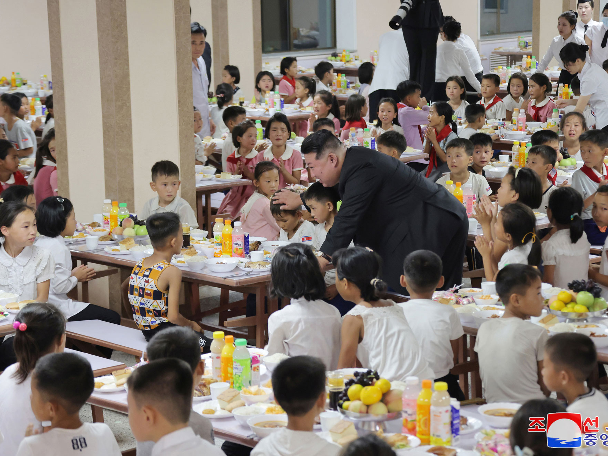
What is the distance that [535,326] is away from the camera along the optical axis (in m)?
3.17

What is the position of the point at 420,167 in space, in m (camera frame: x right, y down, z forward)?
(1.01, -0.52, 7.34)

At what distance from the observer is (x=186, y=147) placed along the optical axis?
591 cm

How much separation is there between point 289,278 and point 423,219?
3.86 feet

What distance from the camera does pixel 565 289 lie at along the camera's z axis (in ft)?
13.1

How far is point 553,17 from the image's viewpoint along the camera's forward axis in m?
12.9

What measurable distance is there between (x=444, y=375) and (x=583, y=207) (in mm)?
1987

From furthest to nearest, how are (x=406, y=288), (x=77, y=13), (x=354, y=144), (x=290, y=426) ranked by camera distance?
(x=354, y=144)
(x=77, y=13)
(x=406, y=288)
(x=290, y=426)

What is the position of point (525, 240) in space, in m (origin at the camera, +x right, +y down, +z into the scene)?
(1.10, 0.06, 4.19)

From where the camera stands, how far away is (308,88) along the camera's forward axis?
33.9 ft

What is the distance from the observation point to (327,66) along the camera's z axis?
11.4 meters

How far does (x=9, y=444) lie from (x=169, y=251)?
160cm

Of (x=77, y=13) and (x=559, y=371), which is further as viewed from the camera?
(x=77, y=13)

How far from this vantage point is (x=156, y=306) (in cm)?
423

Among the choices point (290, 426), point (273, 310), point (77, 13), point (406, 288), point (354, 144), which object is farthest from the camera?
point (354, 144)

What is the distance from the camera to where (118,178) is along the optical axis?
18.4 feet

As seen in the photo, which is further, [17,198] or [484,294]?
[17,198]

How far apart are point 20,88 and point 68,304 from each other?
7454mm

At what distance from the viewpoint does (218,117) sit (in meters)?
9.39

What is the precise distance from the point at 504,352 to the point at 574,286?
2.46 feet

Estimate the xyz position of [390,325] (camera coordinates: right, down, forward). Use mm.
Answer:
(319, 360, 3132)

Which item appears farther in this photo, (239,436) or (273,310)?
(273,310)

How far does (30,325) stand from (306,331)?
1040 mm
